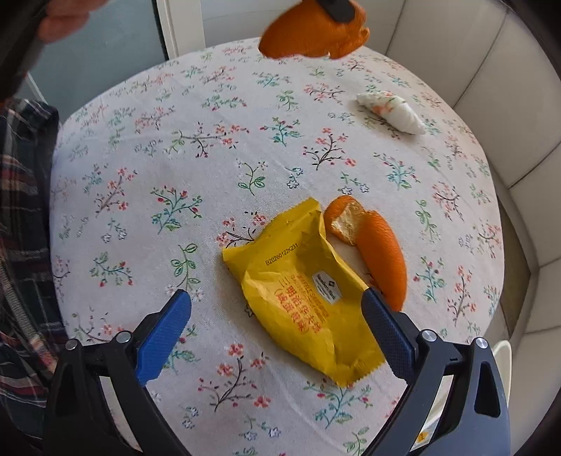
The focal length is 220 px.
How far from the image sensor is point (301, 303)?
5.23 inches

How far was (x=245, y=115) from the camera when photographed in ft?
0.684

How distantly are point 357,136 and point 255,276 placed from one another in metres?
0.181

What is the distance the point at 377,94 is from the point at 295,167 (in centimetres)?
15.3

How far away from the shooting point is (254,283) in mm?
132

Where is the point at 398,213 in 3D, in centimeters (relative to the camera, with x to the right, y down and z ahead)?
(11.2, -1.7, 17.5)

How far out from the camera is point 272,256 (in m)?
0.138

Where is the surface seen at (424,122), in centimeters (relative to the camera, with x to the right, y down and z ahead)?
(21.0, -15.4, 22.3)

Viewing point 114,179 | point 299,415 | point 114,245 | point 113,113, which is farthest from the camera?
point 113,113

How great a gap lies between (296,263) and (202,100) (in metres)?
0.222

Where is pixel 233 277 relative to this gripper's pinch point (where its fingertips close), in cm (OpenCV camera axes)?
(-3.1, -0.5, 2.0)

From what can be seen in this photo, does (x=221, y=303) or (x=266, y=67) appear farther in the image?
(x=266, y=67)

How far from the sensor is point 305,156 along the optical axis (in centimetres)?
19.1

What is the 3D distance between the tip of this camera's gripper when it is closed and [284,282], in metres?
0.009

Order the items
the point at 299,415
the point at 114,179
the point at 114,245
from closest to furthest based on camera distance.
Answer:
the point at 299,415
the point at 114,245
the point at 114,179

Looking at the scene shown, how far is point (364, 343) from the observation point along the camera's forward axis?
11.5 centimetres

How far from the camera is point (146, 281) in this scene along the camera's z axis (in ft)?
0.471

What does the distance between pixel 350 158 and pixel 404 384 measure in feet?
0.700

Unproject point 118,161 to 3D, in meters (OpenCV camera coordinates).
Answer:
(-0.174, -0.078, 0.183)

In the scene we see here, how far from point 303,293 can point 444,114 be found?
15.06 inches

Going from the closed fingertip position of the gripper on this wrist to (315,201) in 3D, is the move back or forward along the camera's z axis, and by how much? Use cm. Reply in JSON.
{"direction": "forward", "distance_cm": 2.0}

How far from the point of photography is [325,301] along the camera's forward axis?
134mm

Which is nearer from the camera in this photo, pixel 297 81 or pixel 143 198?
pixel 143 198

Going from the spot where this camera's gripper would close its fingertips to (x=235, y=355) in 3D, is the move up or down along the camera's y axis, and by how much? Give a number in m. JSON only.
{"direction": "down", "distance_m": 0.049}

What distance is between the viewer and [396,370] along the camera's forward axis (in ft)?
0.209

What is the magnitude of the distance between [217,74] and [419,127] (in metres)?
0.281

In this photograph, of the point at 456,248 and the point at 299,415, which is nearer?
the point at 299,415
